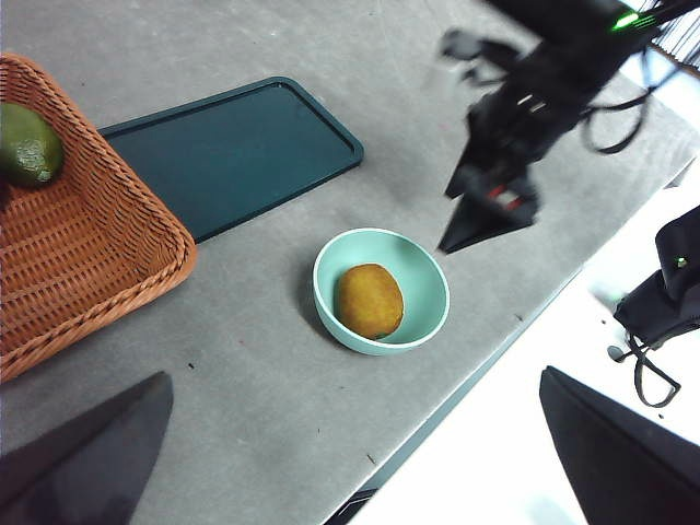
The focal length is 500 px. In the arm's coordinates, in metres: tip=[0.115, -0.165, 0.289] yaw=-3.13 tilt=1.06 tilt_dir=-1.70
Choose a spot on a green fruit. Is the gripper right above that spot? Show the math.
Green fruit: pixel (27, 146)
Where the gripper would land: below the picture
Error right in the picture ≈ -0.226 m
Error up in the picture ≈ 0.275 m
Picture right, in the arm's axes = (cos(yaw), sin(yaw)) = (cos(-3.13), sin(-3.13)) = (-1.000, -0.012)
Picture up, in the arm's axes = (-sin(yaw), cos(yaw)) = (0.012, -1.000)
Move = error right × picture right + error up × picture up = -0.226 × (-1.000, -0.012) + 0.275 × (0.012, -1.000) = (0.229, -0.272) m
New position = tip + move = (0.115, -0.165) + (0.229, -0.272) = (0.344, -0.437) m
Distance to move = √(0.229² + (-0.272)²) = 0.356 m
Lined up (within 0.02 m)? 0.356 ≥ 0.02, so no
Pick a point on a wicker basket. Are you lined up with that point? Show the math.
Wicker basket: pixel (82, 257)
Where the gripper would land: below the picture
Error right in the picture ≈ -0.173 m
Error up in the picture ≈ 0.210 m
Picture right, in the arm's axes = (cos(yaw), sin(yaw)) = (cos(-3.13), sin(-3.13)) = (-1.000, -0.012)
Picture up, in the arm's axes = (-sin(yaw), cos(yaw)) = (0.012, -1.000)
Move = error right × picture right + error up × picture up = -0.173 × (-1.000, -0.012) + 0.210 × (0.012, -1.000) = (0.176, -0.208) m
New position = tip + move = (0.115, -0.165) + (0.176, -0.208) = (0.291, -0.373) m
Distance to move = √(0.176² + (-0.208)²) = 0.272 m
Lined up (within 0.02 m)? 0.272 ≥ 0.02, so no
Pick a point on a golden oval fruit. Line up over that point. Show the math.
Golden oval fruit: pixel (369, 301)
Where the gripper would land: below the picture
Error right in the picture ≈ 0.064 m
Error up in the picture ≈ 0.184 m
Picture right, in the arm's axes = (cos(yaw), sin(yaw)) = (cos(-3.13), sin(-3.13)) = (-1.000, -0.012)
Picture up, in the arm's axes = (-sin(yaw), cos(yaw)) = (0.012, -1.000)
Move = error right × picture right + error up × picture up = 0.064 × (-1.000, -0.012) + 0.184 × (0.012, -1.000) = (-0.062, -0.185) m
New position = tip + move = (0.115, -0.165) + (-0.062, -0.185) = (0.053, -0.350) m
Distance to move = √((-0.062)² + (-0.185)²) = 0.195 m
Lined up before the move (within 0.02 m)? 0.195 ≥ 0.02, so no
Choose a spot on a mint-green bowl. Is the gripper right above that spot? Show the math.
Mint-green bowl: pixel (429, 266)
Where the gripper would land: below the picture
Error right in the picture ≈ 0.120 m
Error up in the picture ≈ 0.228 m
Picture right, in the arm's axes = (cos(yaw), sin(yaw)) = (cos(-3.13), sin(-3.13)) = (-1.000, -0.012)
Picture up, in the arm's axes = (-sin(yaw), cos(yaw)) = (0.012, -1.000)
Move = error right × picture right + error up × picture up = 0.120 × (-1.000, -0.012) + 0.228 × (0.012, -1.000) = (-0.117, -0.229) m
New position = tip + move = (0.115, -0.165) + (-0.117, -0.229) = (-0.002, -0.394) m
Distance to move = √((-0.117)² + (-0.229)²) = 0.257 m
Lined up (within 0.02 m)? 0.257 ≥ 0.02, so no
